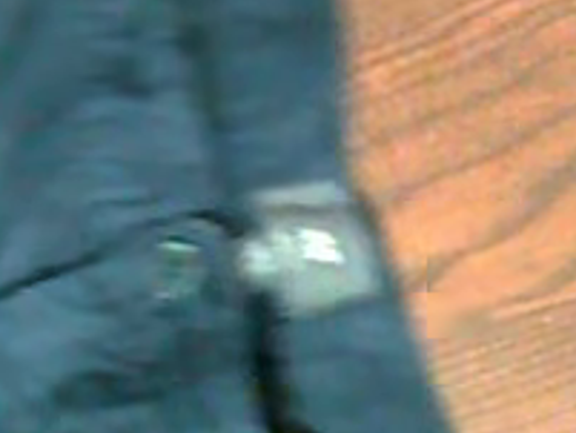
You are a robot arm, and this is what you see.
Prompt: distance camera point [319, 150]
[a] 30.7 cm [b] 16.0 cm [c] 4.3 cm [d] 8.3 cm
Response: [a] 30.7 cm

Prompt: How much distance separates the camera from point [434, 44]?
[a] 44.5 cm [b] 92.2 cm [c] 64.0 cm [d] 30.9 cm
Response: [d] 30.9 cm

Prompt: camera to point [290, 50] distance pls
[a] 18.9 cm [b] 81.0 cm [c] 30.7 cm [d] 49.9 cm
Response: [c] 30.7 cm

